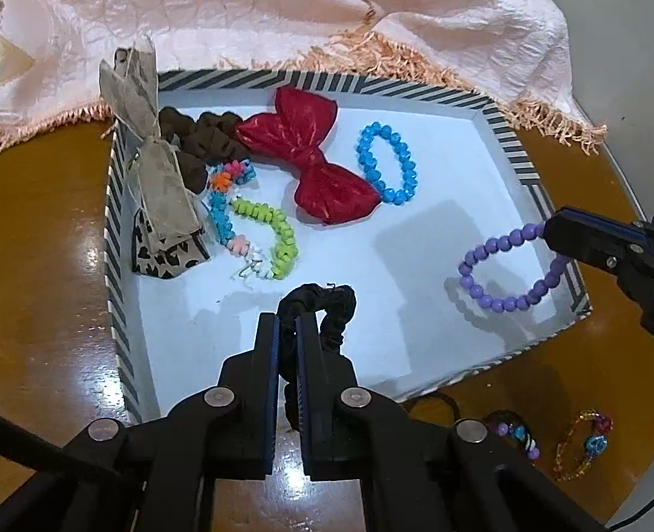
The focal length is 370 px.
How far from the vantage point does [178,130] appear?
0.209 metres

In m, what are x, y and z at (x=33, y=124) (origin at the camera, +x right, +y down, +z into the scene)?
(-0.213, -0.099, 0.194)

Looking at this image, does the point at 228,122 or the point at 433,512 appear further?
the point at 228,122

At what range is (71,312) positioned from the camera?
0.174 m

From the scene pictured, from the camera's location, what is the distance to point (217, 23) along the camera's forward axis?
27.9cm

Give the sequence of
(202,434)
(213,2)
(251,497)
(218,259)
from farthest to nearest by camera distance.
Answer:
(213,2) → (218,259) → (251,497) → (202,434)

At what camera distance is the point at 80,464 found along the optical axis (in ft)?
0.154

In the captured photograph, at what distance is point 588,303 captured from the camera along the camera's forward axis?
254 millimetres

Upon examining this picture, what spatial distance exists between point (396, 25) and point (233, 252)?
31.4 centimetres

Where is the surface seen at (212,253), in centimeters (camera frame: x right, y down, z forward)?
(-6.7, -0.7, 21.1)

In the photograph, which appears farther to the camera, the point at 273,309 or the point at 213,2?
the point at 213,2

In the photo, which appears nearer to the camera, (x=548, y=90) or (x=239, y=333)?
(x=239, y=333)

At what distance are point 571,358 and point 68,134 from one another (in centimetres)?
44.9

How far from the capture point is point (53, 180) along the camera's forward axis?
195 millimetres

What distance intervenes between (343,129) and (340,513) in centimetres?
27.0

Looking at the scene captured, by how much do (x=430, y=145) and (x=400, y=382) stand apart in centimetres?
20.1

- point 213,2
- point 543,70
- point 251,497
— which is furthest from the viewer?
point 543,70

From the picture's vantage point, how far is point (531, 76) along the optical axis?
0.354 meters

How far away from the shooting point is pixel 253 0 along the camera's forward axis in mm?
269

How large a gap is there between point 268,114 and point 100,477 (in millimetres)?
235

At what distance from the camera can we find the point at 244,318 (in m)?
0.203

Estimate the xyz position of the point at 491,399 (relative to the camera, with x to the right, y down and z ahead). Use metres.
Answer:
(0.119, 0.097, 0.236)

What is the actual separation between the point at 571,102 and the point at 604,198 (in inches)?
7.31
